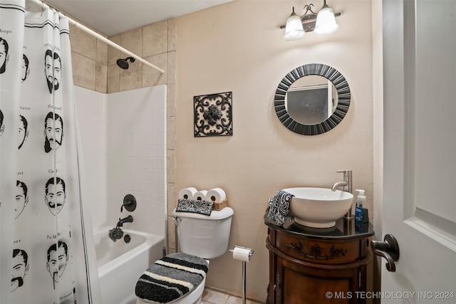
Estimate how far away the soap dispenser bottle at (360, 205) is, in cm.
122.0
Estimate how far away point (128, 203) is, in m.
1.99
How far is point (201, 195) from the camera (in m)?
1.63
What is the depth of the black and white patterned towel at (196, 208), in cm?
156.8
